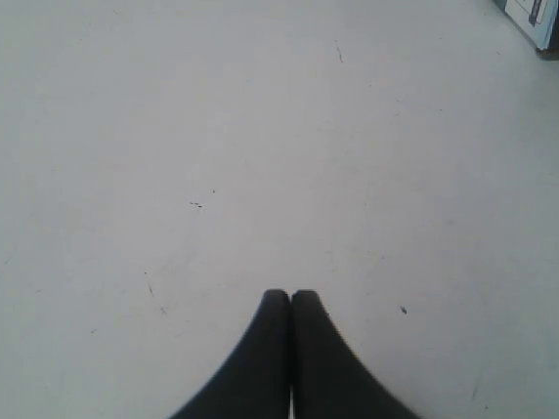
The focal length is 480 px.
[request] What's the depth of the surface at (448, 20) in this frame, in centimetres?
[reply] It's roughly 49.2 cm from the lens.
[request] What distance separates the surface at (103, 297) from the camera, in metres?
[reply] It's about 0.271 m away.
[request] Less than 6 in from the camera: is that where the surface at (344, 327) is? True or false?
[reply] false
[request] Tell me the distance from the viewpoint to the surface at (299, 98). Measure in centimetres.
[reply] Roughly 40.5 cm.
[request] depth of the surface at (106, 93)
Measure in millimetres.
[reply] 417 mm from the camera.
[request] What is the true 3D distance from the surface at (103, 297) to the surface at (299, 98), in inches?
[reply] The distance is about 8.9 in.
